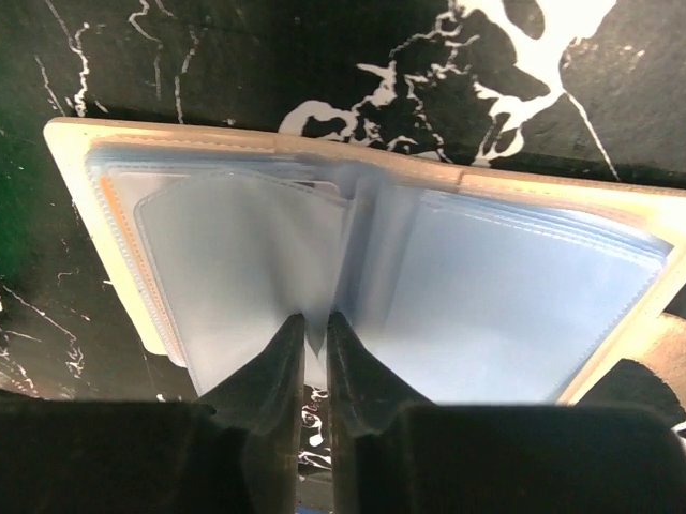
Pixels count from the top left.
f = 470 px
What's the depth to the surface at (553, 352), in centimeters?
Estimated at 13.8 cm.
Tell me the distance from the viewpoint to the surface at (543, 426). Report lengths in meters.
Estimated at 0.033 m.
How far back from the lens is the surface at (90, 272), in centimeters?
Looks like 16.1 cm.
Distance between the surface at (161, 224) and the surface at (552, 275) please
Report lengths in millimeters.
It's about 106 mm.
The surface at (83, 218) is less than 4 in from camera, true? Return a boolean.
false
